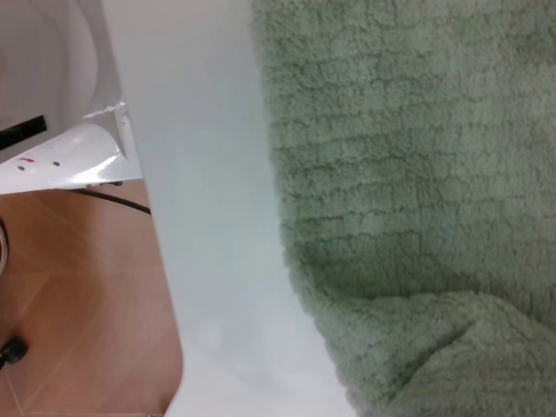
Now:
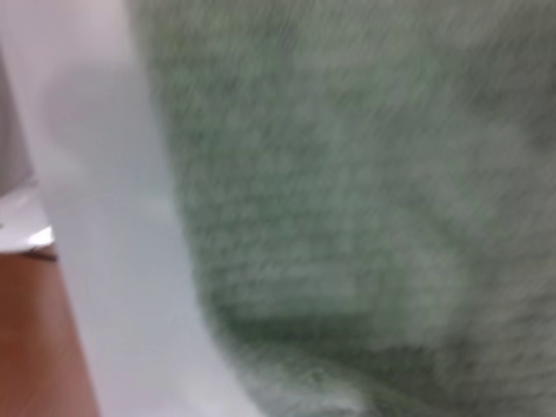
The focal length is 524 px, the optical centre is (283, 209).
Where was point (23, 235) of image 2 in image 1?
[76, 173]
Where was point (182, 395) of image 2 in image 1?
[261, 336]
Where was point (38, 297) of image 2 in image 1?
[90, 233]
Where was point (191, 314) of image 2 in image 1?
[274, 256]
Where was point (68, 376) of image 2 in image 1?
[119, 309]
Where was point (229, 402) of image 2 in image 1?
[309, 344]
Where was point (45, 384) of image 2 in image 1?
[98, 315]
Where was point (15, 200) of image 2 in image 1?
[69, 138]
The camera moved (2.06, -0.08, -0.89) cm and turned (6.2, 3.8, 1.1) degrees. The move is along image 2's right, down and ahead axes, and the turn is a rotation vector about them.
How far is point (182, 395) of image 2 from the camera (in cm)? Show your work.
Same point in image 1: (261, 336)
Lens distortion: small
Corrected for the turn = (261, 336) rotated by (-6.2, -3.8, -1.1) degrees = (228, 399)
Shift in x = 228 - 182 = 46 px
Pixels from centre = 228 - 283 = -55 px
Depth = (focal length * move right - pixels from centre * move ahead) / shift = (524 * 2.06 - (-55) * (-0.89)) / 46 = (1079.44 - 48.95) / 46 = 1030.49 / 46 = 22.4 cm
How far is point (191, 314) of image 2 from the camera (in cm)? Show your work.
Same point in image 1: (274, 256)
Lens distortion: small
Corrected for the turn = (274, 256) rotated by (-6.2, -3.8, -1.1) degrees = (240, 315)
Shift in x = 240 - 191 = 49 px
Pixels from centre = 240 - 283 = -43 px
Depth = (focal length * move right - pixels from centre * move ahead) / shift = (524 * 2.06 - (-43) * (-0.89)) / 49 = (1079.44 - 38.27) / 49 = 1041.17 / 49 = 21.2 cm
